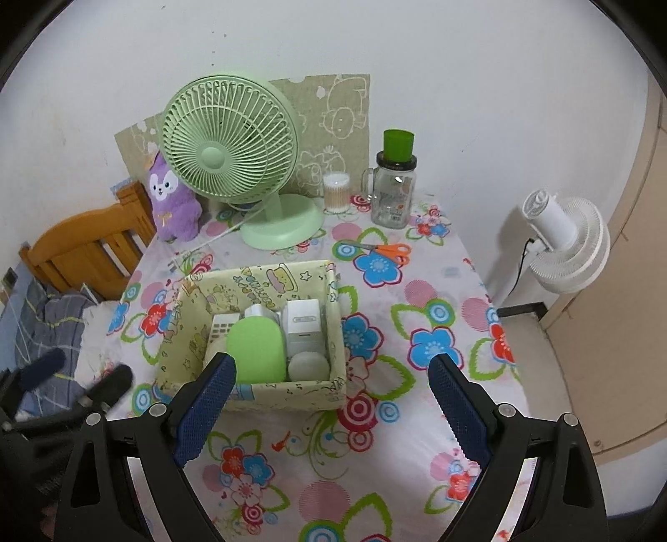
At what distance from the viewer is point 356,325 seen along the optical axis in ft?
1.171

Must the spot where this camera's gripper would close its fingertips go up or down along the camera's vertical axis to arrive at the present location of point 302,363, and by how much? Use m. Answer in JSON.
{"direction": "down", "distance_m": 0.049}

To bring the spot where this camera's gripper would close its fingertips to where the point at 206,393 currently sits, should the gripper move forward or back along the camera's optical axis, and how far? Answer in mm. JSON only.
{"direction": "back", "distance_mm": 46}

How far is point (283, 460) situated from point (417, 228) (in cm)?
46.0

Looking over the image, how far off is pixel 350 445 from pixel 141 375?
0.335 meters

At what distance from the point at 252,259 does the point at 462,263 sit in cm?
38.3

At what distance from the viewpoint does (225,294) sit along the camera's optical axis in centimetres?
32.6

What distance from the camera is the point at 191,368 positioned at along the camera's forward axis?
0.270 m

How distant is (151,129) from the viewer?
39.1cm

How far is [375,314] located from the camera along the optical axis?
36.6cm

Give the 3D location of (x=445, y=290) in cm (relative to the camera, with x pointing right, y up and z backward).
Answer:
(18.4, -0.8, -38.5)

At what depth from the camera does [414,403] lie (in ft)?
0.913

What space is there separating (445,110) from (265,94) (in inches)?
15.87

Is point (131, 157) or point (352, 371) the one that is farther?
point (131, 157)

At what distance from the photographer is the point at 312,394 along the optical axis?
0.709 ft

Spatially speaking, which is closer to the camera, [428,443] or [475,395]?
[475,395]

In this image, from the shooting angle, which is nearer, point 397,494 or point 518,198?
point 397,494

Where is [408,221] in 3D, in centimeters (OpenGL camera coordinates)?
(14.9, 12.5, -47.5)

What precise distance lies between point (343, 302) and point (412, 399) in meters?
0.173

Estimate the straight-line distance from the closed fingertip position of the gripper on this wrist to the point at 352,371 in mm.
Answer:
200

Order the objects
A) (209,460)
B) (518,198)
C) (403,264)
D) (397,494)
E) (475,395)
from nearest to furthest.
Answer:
(475,395)
(397,494)
(209,460)
(403,264)
(518,198)

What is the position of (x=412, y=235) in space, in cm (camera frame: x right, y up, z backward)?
(15.7, 9.6, -47.2)

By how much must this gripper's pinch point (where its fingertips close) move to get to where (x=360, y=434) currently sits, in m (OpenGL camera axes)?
(0.033, -0.137, -0.132)

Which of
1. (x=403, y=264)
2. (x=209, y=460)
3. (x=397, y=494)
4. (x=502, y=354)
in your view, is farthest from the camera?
(x=403, y=264)

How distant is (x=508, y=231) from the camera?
67.9 cm

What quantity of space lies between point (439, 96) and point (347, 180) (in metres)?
0.283

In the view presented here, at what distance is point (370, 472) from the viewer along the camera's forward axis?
0.230 meters
